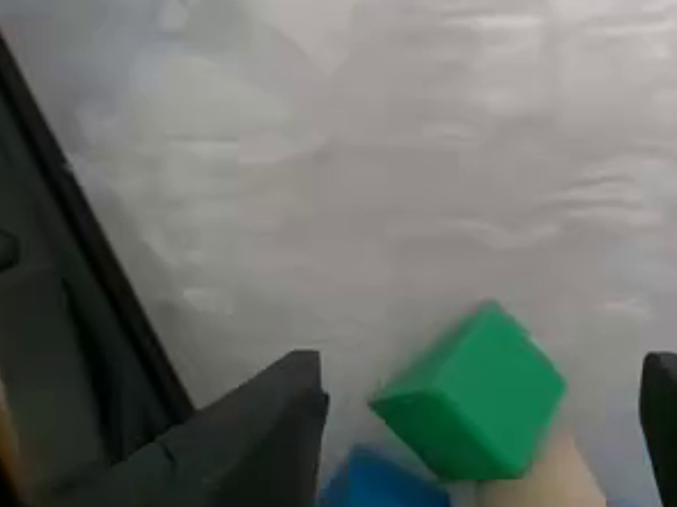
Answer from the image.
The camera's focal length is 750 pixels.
<question>Find the distance between the green block at pixel (x=471, y=388) and the camera.
[A] 16.4 centimetres
[B] 8.3 centimetres</question>
<answer>A</answer>
<question>the depth at pixel (x=76, y=269)?
[A] 57.3 centimetres
[B] 25.1 centimetres
[C] 38.0 centimetres
[D] 16.6 centimetres</question>
<answer>D</answer>
<question>what depth is pixel (x=528, y=251) at
[A] 18.0 centimetres
[B] 35.8 centimetres
[C] 71.4 centimetres
[D] 9.0 centimetres</question>
<answer>A</answer>
<question>what depth is pixel (x=205, y=207) at
[A] 27.4 centimetres
[B] 18.0 centimetres</question>
<answer>B</answer>
<question>How far off is pixel (x=223, y=278) from whoever took this picture?
[A] 49.8 centimetres
[B] 30.3 centimetres
[C] 18.4 centimetres
[D] 81.9 centimetres</question>
<answer>C</answer>
<question>Tell me the distance between the camera and pixel (x=512, y=216).
[A] 3.7 centimetres
[B] 38.8 centimetres
[C] 17.8 centimetres
[D] 8.1 centimetres</question>
<answer>C</answer>
